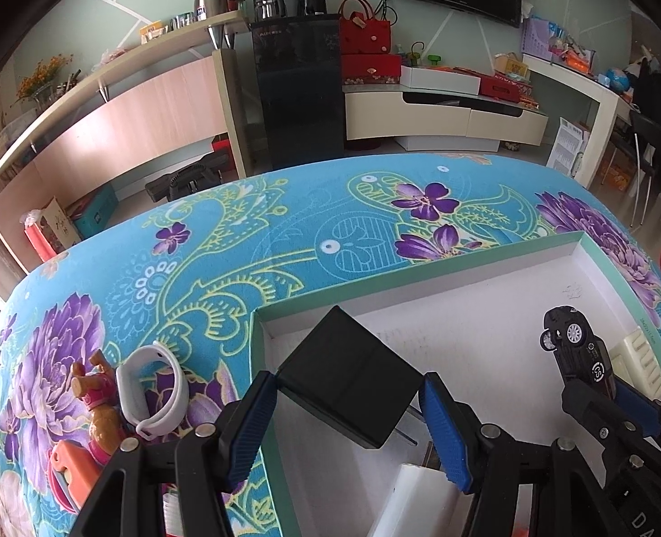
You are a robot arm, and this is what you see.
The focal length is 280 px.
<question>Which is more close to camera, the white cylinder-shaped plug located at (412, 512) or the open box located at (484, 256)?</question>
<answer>The white cylinder-shaped plug, I think.</answer>
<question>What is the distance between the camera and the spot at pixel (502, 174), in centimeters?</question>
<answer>I'd estimate 28.5 cm.</answer>
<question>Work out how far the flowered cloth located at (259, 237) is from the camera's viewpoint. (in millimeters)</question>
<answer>Estimated at 227 mm.</answer>
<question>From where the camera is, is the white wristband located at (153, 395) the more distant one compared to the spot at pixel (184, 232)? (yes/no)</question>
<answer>no</answer>
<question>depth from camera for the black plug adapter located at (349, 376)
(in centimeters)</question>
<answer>10.0 cm.</answer>
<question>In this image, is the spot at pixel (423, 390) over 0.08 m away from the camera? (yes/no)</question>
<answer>yes</answer>
